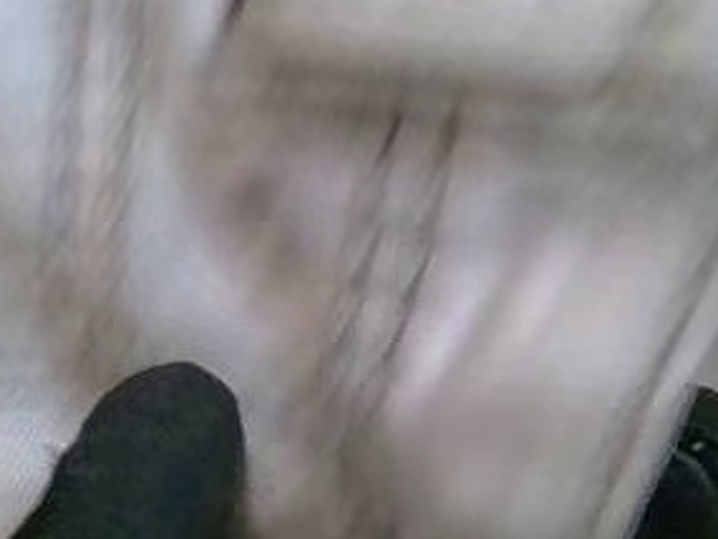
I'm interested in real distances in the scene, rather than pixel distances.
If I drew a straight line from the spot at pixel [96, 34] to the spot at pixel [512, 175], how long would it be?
5.1 cm
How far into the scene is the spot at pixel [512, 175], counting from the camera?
8.8 cm
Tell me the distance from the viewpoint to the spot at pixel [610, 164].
8.4 cm
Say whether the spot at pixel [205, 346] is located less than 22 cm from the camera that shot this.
Yes
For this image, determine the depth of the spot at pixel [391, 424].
9.2 cm
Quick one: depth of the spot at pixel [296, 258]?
9.7 cm
